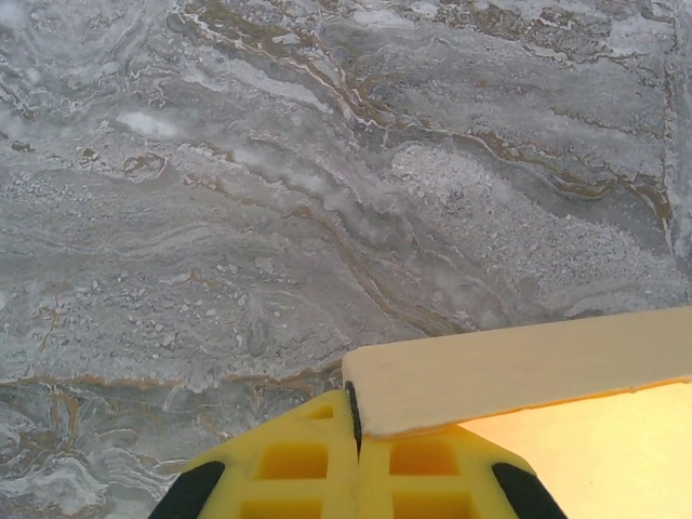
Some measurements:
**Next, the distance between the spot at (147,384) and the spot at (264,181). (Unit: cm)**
approx. 11.5 centimeters

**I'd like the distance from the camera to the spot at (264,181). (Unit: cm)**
approx. 22.8 centimeters

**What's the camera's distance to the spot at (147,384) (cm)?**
approx. 19.2 centimeters

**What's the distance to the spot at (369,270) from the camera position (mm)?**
approx. 218 millimeters

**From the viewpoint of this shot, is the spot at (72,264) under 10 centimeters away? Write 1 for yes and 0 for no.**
0

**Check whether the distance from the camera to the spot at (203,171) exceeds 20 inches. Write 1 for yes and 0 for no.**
0

